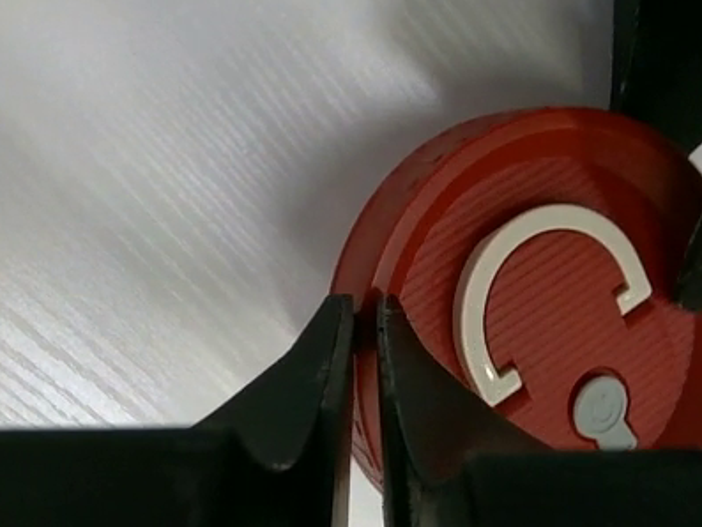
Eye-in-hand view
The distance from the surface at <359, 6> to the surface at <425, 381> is 12.0 cm.
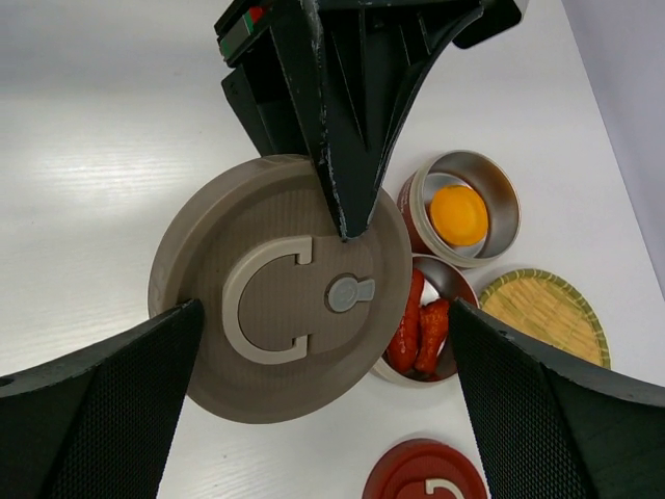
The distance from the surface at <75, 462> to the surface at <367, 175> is 12.2 cm.
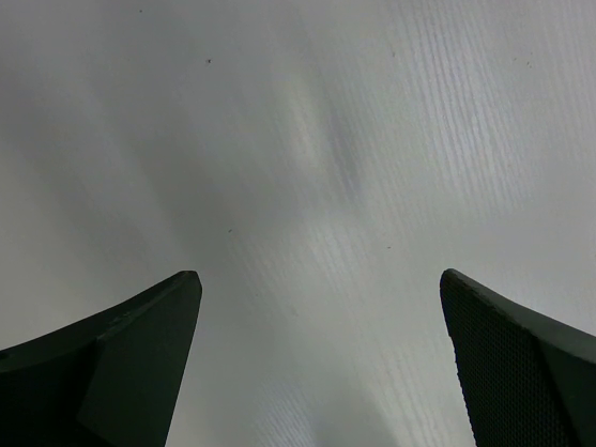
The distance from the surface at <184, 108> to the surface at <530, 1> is 17.2 cm.
